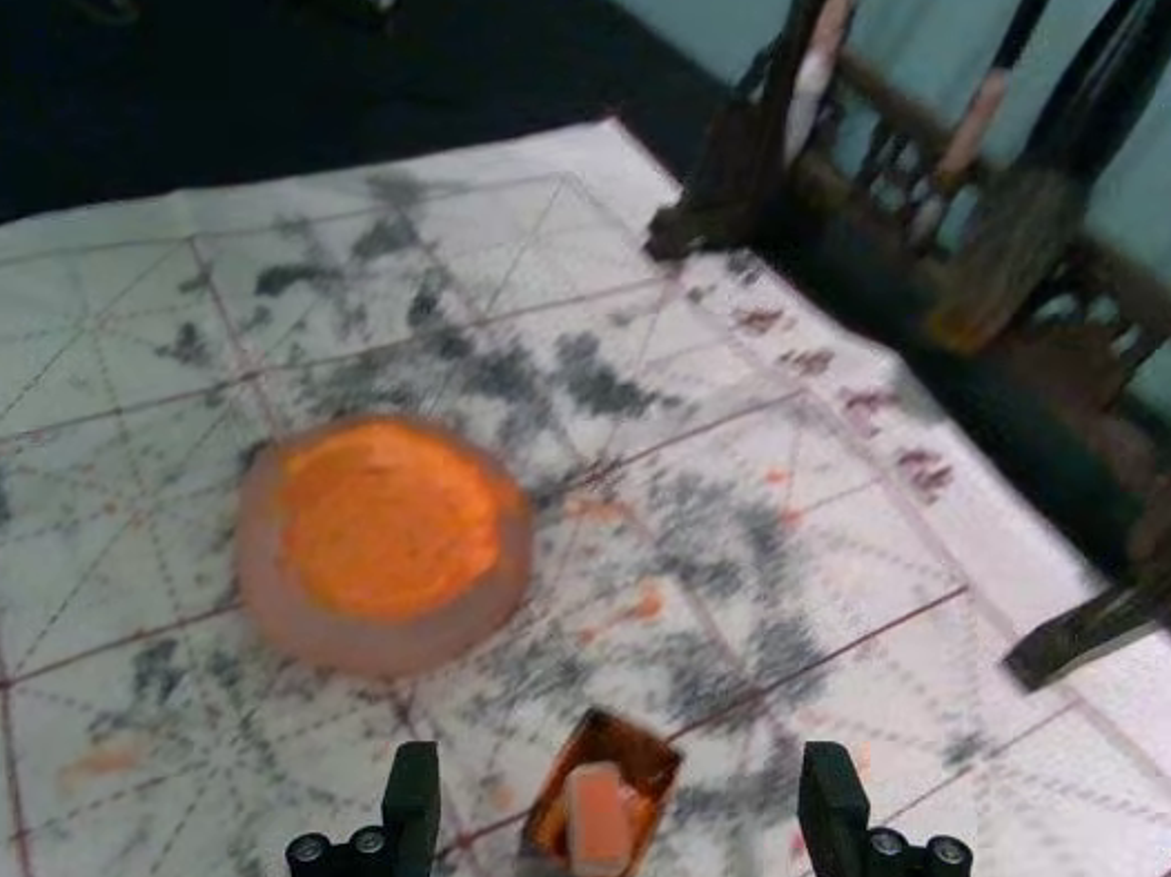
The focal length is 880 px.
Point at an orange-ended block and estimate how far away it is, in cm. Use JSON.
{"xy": [597, 815], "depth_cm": 17.8}
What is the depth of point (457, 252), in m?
0.412
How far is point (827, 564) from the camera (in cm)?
30.7
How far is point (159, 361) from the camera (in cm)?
33.9
